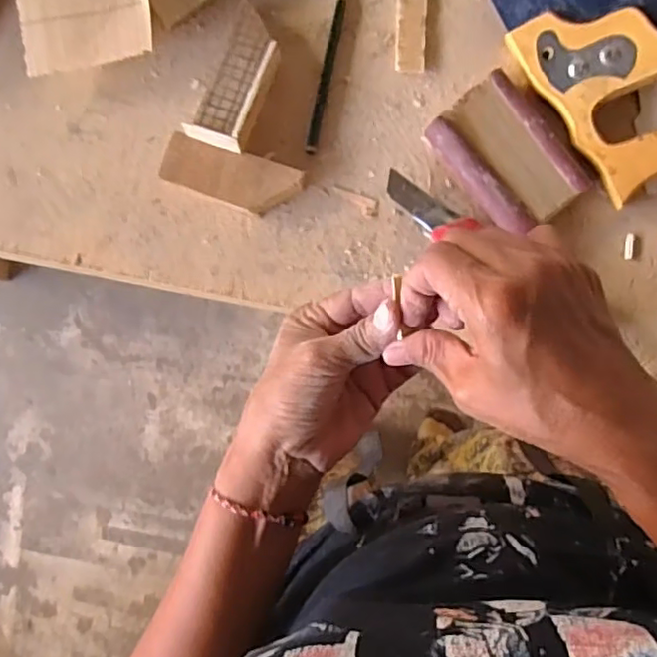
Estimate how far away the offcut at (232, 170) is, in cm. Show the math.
Edge pixels: (164, 153), (295, 196)
True span ≈ 9.9 cm
Span in pixels = √((295 − 164)² + (196 − 153)²) = 138 px
Focal length ≈ 620 px
Depth = focal length × true span ÷ span in pixels = 620 × 9.9 ÷ 138 = 44.5 cm
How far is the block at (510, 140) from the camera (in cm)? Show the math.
Edge pixels: (463, 94), (555, 215)
True span ≈ 10.5 cm
Span in pixels = √((555 − 463)² + (215 − 94)²) = 152 px
Depth = focal length × true span ÷ span in pixels = 620 × 10.5 ÷ 152 = 42.8 cm
